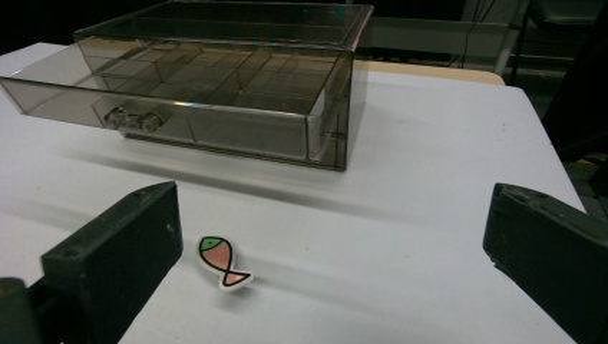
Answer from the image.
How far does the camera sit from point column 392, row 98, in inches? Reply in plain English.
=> In this image, the depth of point column 392, row 98 is roughly 14.6 in.
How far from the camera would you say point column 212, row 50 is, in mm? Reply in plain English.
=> The distance from the camera to point column 212, row 50 is 235 mm.
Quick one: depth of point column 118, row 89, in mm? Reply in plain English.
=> The distance between the lens and point column 118, row 89 is 263 mm.
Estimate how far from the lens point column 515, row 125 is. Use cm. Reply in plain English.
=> Along the camera's viewing axis, point column 515, row 125 is 31.8 cm out.
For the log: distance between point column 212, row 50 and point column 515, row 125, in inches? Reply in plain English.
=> Point column 515, row 125 lies at a distance from point column 212, row 50 of about 11.9 in.
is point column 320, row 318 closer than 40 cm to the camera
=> yes
